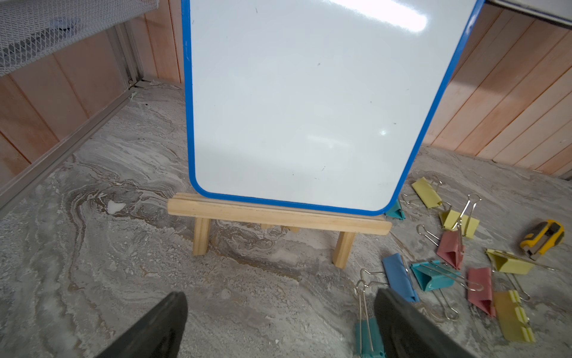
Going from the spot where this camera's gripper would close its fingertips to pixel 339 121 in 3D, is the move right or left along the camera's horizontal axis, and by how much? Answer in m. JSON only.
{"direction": "right", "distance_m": 0.051}

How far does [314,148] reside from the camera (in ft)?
0.60

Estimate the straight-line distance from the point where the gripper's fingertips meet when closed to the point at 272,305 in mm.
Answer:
147

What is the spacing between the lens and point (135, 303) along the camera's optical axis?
0.653 ft

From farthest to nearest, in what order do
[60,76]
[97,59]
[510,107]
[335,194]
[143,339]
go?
[510,107]
[97,59]
[60,76]
[335,194]
[143,339]

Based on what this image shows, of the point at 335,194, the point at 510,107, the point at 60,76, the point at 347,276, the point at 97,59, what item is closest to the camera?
the point at 335,194

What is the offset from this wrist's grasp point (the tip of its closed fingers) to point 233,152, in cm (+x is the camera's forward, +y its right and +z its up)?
(8.2, -4.3, 7.5)

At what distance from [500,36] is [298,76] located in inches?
18.83

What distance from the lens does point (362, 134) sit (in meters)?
0.18

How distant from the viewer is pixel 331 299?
0.774 feet

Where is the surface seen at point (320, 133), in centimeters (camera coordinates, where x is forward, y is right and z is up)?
(17.7, 3.4, 4.1)

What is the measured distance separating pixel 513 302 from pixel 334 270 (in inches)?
8.64

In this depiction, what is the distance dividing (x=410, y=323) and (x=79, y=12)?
433 millimetres

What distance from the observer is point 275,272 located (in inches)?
9.50

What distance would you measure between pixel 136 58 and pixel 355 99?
51.0 cm

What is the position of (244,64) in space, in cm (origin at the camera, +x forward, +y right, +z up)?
(15.1, -2.8, 8.3)

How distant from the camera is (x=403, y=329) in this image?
0.07 meters

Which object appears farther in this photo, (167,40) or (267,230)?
(167,40)

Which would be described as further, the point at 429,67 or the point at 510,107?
the point at 510,107

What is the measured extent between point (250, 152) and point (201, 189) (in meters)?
0.06

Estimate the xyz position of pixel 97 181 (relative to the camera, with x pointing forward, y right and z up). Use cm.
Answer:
(27.0, -24.8, 0.2)

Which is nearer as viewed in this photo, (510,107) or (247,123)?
(247,123)

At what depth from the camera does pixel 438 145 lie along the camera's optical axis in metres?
0.52

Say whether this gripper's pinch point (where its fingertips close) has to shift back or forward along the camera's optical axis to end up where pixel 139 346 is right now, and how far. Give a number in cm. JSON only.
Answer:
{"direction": "back", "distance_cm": 2.5}

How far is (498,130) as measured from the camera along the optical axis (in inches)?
18.85

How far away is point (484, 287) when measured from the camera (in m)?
0.27

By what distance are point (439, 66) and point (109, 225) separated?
0.37 metres
